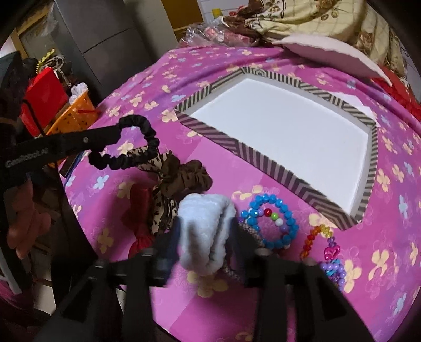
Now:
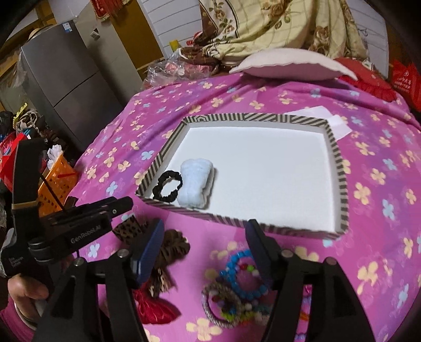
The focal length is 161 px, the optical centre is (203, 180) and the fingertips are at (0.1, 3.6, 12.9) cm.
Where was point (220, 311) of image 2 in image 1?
[235, 258]
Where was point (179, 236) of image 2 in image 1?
[202, 169]
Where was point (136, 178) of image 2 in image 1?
[164, 115]
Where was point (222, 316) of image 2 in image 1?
[236, 265]
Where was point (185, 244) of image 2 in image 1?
[207, 177]
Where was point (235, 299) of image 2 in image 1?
[255, 238]
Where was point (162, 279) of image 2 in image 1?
[174, 212]
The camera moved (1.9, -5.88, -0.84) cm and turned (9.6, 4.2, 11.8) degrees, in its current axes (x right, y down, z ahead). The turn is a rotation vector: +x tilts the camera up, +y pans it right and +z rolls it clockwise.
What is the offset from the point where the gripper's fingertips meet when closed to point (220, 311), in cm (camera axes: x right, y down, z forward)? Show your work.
In image 1: (235, 258)
Lens distortion: too large to triangulate
Estimated depth ≈ 14.5 cm
Right of the camera ≈ 2.1 cm
Down from the camera ≈ 15.7 cm
From the fingertips = (right, down, depth) − fingertips = (2.1, 15.7, 14.5) − (0.1, 3.6, 12.9) = (2.0, 12.1, 1.6) cm
Would closing now pinch that exact spot? no
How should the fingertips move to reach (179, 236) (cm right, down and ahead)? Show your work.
In image 1: (202, 169)
Lens distortion: too large to triangulate
Estimated depth ≈ 22.1 cm
Right of the camera ≈ -3.5 cm
Down from the camera ≈ 8.2 cm
From the fingertips = (right, down, depth) − fingertips = (-3.5, 8.2, 22.1) − (0.1, 3.6, 12.9) = (-3.6, 4.6, 9.2) cm
Would closing now pinch that exact spot? no
